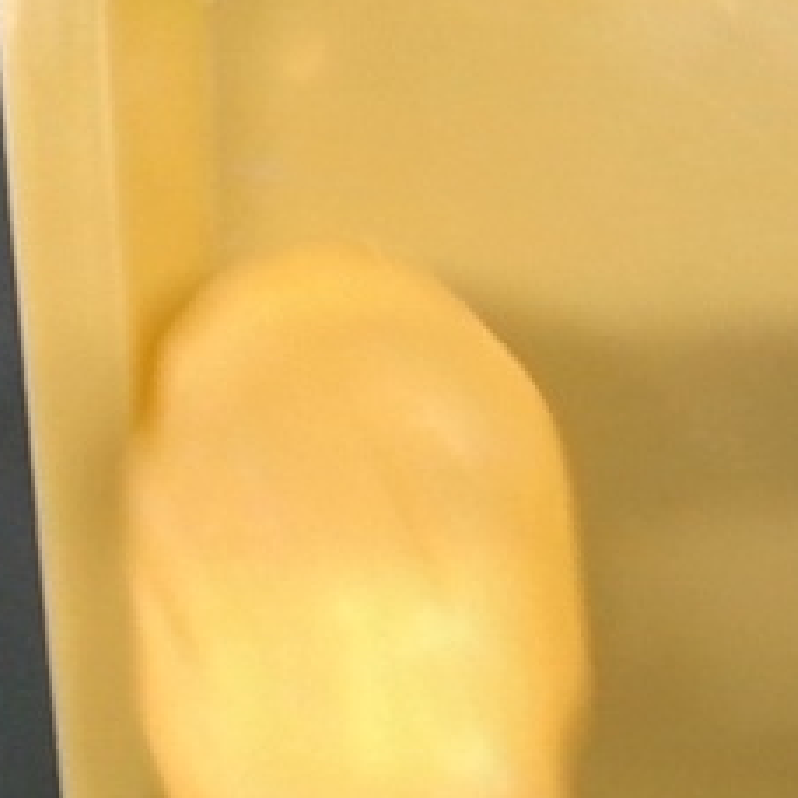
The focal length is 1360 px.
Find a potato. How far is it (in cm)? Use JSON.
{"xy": [355, 512], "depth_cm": 15.6}
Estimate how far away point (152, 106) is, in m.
0.182
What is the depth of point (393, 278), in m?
0.187
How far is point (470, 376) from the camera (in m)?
0.171
